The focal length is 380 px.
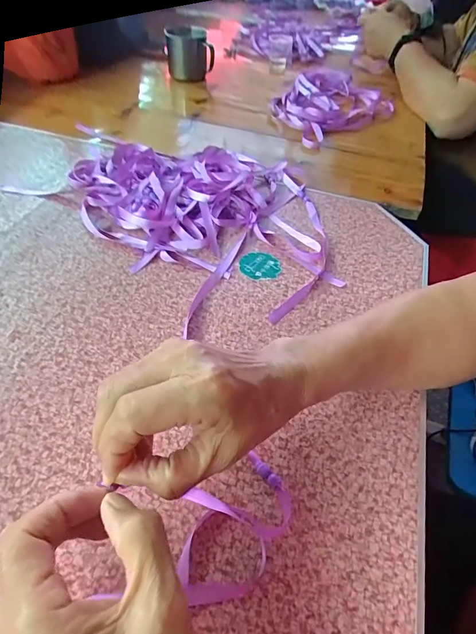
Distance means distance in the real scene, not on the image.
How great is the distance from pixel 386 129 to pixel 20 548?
76.1cm

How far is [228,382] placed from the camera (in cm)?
19.8

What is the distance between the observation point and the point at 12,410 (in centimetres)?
30.0

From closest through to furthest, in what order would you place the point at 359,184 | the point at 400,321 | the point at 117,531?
the point at 117,531, the point at 400,321, the point at 359,184

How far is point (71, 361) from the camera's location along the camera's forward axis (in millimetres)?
332

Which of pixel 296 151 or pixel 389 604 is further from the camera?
pixel 296 151

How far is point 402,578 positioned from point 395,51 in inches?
33.13

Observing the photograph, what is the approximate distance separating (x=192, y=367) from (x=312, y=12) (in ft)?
5.849

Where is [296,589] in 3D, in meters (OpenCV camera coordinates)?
(0.036, 0.170, 0.235)

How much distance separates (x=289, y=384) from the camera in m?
0.233

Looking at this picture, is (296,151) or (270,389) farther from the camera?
(296,151)

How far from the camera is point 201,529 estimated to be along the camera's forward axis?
0.254 m

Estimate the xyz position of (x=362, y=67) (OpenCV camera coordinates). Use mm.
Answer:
(313, -626, 947)

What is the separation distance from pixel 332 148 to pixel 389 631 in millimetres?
605

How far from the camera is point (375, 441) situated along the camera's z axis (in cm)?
29.8

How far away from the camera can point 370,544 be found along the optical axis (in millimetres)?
252

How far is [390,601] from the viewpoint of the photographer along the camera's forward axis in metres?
0.233

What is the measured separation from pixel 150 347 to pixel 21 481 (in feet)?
0.455

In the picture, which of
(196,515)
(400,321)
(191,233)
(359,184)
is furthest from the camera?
(359,184)

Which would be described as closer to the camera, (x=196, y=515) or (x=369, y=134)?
(x=196, y=515)

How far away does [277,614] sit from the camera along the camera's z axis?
0.227 meters

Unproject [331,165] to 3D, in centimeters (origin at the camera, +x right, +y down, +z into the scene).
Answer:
(14.4, -23.3, 58.3)
